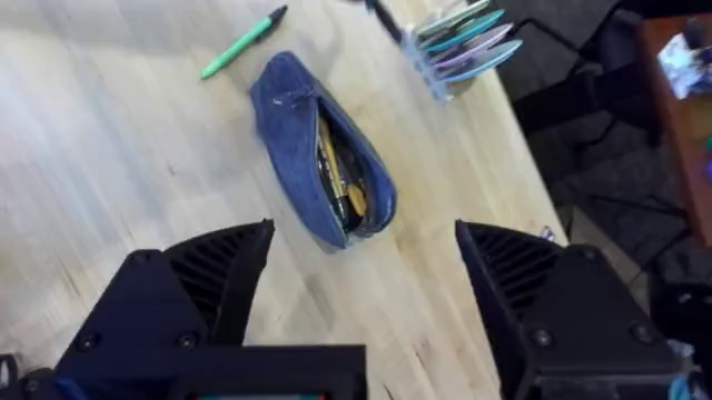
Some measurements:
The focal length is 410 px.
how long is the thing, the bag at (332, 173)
I'd say 23.2 cm.

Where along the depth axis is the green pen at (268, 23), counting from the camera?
49.8 cm from the camera.

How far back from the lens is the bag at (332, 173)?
I'd estimate 48.7 cm.

